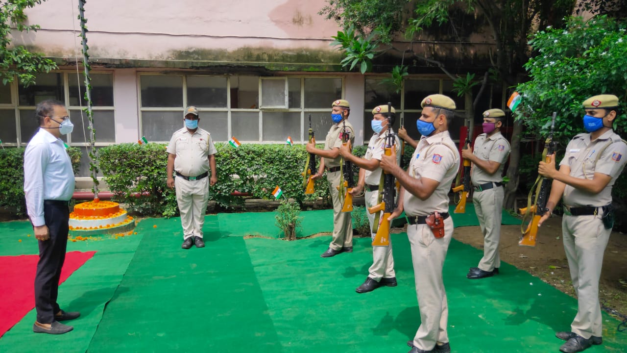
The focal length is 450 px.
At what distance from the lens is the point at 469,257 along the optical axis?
6.14m

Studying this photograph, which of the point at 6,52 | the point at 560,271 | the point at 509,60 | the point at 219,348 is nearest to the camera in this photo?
the point at 219,348

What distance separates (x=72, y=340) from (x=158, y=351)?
0.81 m

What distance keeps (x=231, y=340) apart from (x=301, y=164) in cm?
538

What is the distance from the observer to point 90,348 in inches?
145

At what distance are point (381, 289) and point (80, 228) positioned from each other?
4.91m

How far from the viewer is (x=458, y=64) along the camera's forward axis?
10.4 meters

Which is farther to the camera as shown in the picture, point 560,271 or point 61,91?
point 61,91

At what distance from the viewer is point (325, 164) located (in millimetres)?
6316

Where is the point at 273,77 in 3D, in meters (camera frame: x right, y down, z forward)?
(-0.91, -2.25, 10.13)

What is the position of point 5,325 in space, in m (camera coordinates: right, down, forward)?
(-2.78, 1.35, 4.02)

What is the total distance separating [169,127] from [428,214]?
772 cm

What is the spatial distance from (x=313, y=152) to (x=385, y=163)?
2.23 meters

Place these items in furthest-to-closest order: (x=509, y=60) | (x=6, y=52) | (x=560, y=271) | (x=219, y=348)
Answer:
1. (x=509, y=60)
2. (x=6, y=52)
3. (x=560, y=271)
4. (x=219, y=348)

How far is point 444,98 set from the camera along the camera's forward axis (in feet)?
11.7

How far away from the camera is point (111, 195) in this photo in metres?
9.13

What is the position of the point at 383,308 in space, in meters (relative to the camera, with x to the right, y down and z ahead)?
(0.70, 1.33, 4.47)

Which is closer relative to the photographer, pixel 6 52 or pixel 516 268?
pixel 516 268

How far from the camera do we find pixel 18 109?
9320 millimetres

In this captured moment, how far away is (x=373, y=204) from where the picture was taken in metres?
5.05

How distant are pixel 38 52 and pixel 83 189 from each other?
2880 mm

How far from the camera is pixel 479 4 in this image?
8.55 metres
